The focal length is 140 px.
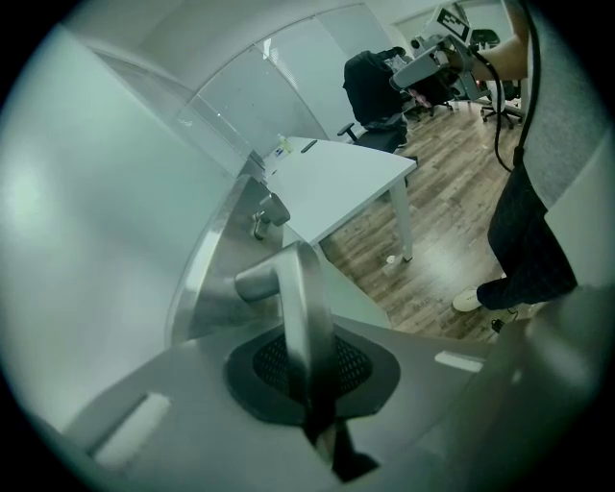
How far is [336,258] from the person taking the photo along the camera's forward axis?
1287 millimetres

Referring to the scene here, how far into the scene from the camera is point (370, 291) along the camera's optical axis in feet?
3.138

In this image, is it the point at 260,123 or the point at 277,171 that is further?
the point at 260,123

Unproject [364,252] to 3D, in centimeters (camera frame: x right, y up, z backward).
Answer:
(47.3, -9.1, -114.1)

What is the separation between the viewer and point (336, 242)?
1.379m

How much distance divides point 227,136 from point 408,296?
198.5 centimetres

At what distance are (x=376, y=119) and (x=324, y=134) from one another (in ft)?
4.358

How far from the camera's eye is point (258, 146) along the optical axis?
78.72 inches

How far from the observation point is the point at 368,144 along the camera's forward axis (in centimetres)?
106.8

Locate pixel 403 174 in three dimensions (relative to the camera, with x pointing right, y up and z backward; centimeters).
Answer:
(30.6, 21.4, -38.9)

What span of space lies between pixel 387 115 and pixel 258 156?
1632 mm

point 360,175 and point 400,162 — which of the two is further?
point 360,175

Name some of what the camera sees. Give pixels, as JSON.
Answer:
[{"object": "lever", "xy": [300, 307]}]

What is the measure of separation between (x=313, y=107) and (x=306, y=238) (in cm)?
246.8

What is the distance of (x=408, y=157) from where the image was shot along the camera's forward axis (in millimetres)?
1210

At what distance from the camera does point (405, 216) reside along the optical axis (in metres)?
0.588

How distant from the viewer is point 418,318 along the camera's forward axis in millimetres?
670

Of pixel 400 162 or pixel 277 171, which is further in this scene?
pixel 277 171
